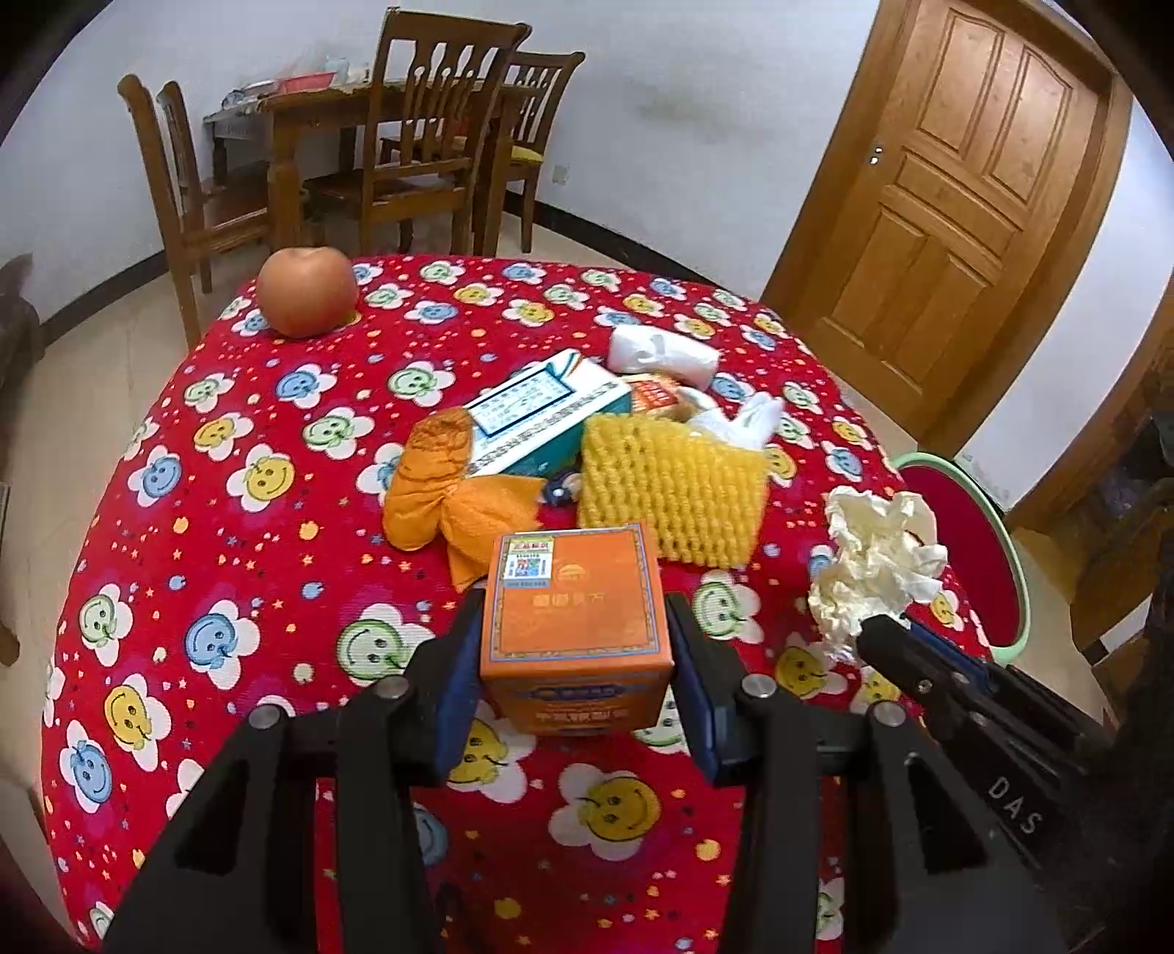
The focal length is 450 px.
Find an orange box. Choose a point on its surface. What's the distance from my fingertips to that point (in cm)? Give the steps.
Where the fingertips would meet: pixel (581, 602), depth ≈ 13.1 cm
Orange box: pixel (577, 657), depth ≈ 9.3 cm
Ahead = object depth − fingertip depth = 9.3 − 13.1 = -3.8 cm
Right of the fingertips ≈ -0.1 cm
Down from the fingertips ≈ 0.3 cm
Total distance = √(ahead² + right² + down²) = √((-3.8)² + (-0.1)² + 0.3²) = 3.8 cm
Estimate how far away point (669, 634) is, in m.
0.10
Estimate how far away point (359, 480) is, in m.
0.20
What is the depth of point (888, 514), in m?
0.14
